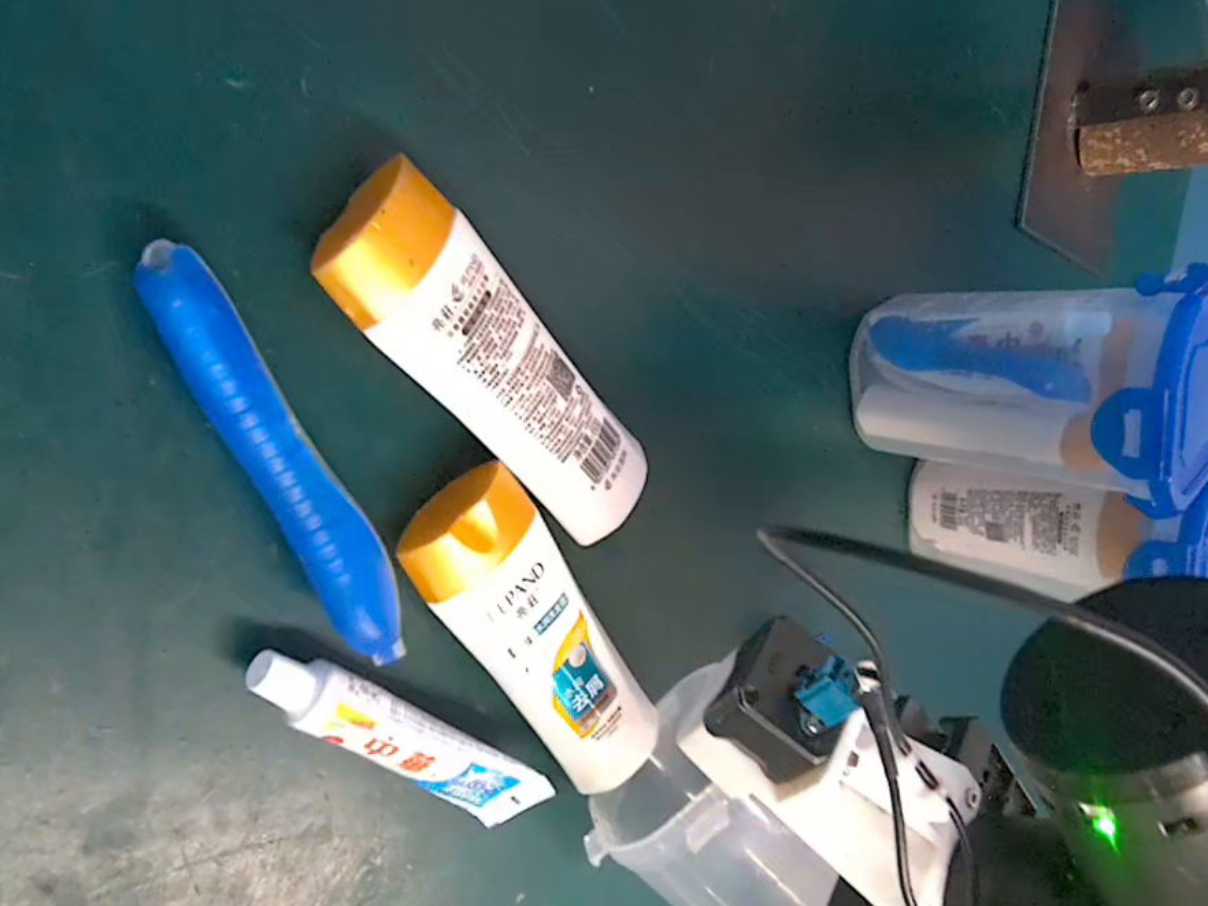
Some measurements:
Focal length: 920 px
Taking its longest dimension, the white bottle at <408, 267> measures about 119 millimeters.
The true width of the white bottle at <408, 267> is 35 millimeters.
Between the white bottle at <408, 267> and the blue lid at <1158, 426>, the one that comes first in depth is the white bottle.
